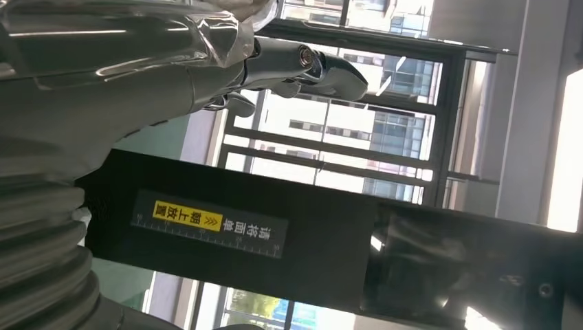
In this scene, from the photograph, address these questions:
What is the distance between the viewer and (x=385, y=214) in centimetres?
36.5

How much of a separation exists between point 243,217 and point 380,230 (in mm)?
173

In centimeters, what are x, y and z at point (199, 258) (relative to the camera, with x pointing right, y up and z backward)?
(-11.9, -11.6, -37.8)

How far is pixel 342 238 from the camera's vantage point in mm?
365

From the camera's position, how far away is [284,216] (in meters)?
0.375

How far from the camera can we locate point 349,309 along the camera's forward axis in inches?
14.01

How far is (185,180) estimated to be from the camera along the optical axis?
1.290ft

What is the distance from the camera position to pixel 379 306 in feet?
1.168

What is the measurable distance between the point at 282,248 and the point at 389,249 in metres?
0.132

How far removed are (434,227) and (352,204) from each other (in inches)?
4.08

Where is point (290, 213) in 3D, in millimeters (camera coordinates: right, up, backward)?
(-3, -58, -374)

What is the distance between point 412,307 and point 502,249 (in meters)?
0.131

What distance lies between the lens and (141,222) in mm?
391

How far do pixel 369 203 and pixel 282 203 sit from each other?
109 millimetres

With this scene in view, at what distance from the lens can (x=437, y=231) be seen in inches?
14.19

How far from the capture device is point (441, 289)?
14.04 inches

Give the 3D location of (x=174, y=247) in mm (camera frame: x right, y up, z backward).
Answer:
(-154, -103, -383)

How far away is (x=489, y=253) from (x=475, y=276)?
0.106 ft
